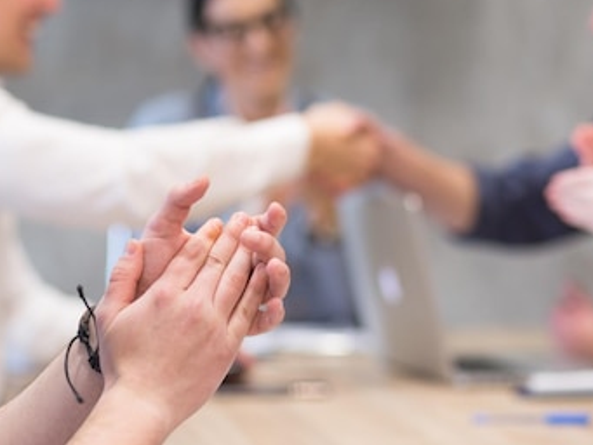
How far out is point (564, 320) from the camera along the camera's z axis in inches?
121

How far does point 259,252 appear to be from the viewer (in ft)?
4.65

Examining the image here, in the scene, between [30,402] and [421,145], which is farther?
[421,145]

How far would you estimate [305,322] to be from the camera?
3.70 m

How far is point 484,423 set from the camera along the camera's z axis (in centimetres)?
238

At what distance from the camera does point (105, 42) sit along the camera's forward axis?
5.10m

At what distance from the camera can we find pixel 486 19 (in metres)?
5.02

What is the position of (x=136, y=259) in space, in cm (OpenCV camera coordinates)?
(-14, 3, 142)

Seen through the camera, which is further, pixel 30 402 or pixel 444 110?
pixel 444 110

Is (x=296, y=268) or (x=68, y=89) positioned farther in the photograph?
(x=68, y=89)

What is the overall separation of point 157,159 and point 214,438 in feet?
1.80

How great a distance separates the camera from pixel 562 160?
343 cm

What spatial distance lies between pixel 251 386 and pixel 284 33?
5.77ft

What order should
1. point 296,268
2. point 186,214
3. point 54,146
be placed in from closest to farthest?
point 186,214, point 54,146, point 296,268

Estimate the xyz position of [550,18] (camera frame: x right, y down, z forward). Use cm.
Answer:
(70, -56, 456)

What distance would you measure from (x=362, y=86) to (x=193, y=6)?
3.27 feet

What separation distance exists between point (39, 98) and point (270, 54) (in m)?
1.10

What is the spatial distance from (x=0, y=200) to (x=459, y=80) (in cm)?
284

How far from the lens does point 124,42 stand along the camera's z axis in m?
5.12

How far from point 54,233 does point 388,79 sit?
1.15 metres

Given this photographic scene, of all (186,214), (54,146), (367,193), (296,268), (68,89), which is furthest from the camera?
(68,89)

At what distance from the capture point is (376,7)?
5238mm

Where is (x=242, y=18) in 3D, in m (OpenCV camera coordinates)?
(-0.14, -0.52, 4.27)
